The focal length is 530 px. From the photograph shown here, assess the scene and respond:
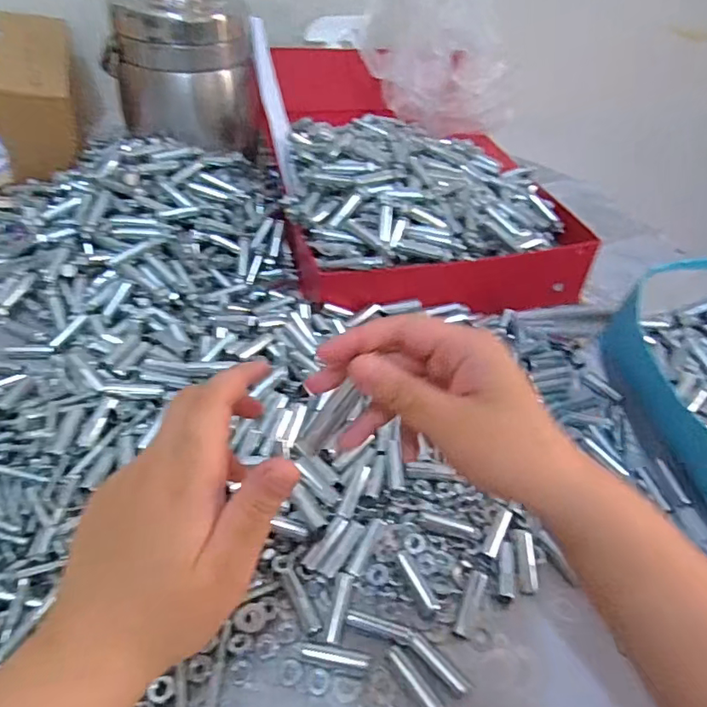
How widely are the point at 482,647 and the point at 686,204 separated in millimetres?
1940

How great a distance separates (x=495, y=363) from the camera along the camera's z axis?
0.756 feet

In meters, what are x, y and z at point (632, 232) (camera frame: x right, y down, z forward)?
(0.380, -0.164, 0.708)

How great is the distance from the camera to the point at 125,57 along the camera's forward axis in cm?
58.2

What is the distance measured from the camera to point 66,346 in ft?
1.56

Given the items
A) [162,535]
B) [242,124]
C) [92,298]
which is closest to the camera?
[162,535]

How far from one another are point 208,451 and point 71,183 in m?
0.48

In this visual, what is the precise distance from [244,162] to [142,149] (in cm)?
11.5

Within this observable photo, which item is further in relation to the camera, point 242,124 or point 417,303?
point 242,124

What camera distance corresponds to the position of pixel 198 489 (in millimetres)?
217

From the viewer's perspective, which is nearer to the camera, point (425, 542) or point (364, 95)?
point (425, 542)

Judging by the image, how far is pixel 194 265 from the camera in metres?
0.54

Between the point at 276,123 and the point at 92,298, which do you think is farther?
the point at 276,123

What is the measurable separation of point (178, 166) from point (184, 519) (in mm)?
483

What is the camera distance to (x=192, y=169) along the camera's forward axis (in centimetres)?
58.8

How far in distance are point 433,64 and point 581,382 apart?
409 millimetres

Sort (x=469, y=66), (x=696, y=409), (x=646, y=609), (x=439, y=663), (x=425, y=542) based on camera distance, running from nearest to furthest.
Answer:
1. (x=646, y=609)
2. (x=439, y=663)
3. (x=425, y=542)
4. (x=696, y=409)
5. (x=469, y=66)

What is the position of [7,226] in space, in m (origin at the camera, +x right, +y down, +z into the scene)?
(-0.382, -0.141, 0.596)

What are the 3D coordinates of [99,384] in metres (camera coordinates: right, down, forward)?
(-0.197, 0.024, 0.421)

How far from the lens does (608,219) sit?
730 millimetres

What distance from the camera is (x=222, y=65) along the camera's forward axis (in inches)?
24.01

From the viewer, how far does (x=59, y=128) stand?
59.5 cm

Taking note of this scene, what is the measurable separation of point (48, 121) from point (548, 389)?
1.952ft
